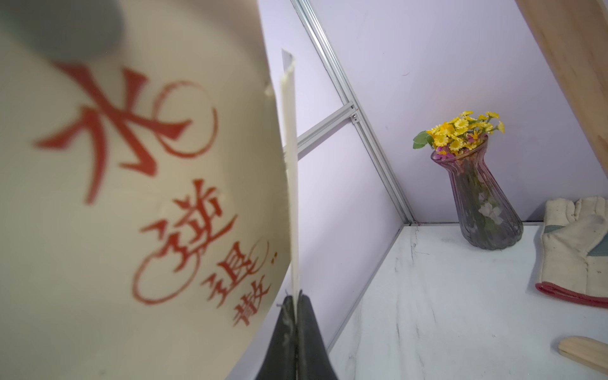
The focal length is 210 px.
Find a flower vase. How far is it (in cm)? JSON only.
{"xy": [490, 222], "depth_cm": 42.5}
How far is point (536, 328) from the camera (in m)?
0.308
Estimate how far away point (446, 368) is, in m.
0.329
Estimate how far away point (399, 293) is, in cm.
48.3
